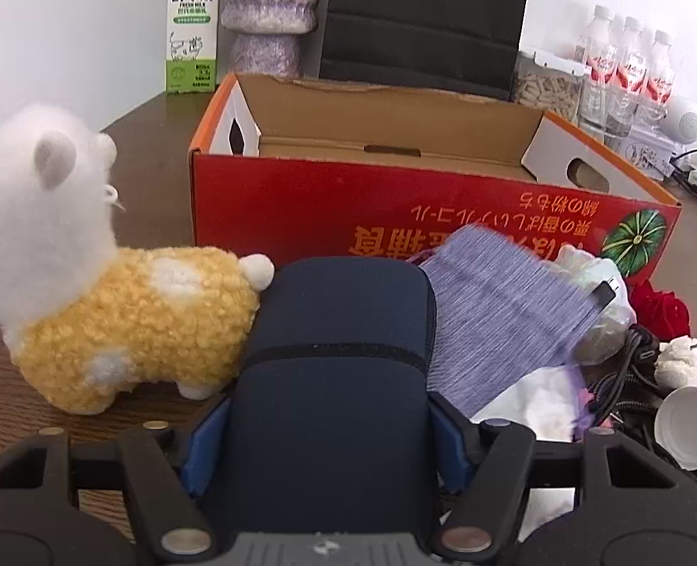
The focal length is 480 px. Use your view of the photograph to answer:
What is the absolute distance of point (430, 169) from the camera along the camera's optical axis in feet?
0.805

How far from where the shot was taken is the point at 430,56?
0.566m

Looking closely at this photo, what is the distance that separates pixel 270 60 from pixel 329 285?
511 millimetres

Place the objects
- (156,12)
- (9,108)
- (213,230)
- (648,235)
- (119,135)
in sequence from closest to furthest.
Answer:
(213,230), (648,235), (119,135), (156,12), (9,108)

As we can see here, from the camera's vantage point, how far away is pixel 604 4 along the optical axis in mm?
582

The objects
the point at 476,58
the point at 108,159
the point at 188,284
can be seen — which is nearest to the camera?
the point at 108,159

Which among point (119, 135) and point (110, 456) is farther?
point (119, 135)

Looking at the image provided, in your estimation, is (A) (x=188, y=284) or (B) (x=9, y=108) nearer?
(A) (x=188, y=284)

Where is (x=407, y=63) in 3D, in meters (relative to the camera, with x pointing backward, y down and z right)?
(-0.573, -0.284, 0.079)

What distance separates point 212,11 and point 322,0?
0.497 ft

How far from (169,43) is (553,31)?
22.55 inches

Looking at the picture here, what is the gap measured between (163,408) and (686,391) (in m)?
0.238

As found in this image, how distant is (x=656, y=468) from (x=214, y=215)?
0.758 feet

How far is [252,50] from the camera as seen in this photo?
57.4 cm

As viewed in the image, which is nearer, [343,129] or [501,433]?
[501,433]

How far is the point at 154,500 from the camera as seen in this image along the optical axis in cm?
6.7

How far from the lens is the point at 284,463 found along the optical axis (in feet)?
0.382

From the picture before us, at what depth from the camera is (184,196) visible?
0.344 metres

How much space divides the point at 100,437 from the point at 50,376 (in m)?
0.034

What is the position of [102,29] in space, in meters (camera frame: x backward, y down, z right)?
(-0.641, -0.427, -0.407)

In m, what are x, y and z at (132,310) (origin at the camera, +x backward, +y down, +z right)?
(-0.157, 0.010, -0.076)

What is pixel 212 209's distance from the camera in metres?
0.246

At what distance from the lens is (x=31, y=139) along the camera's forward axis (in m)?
0.116
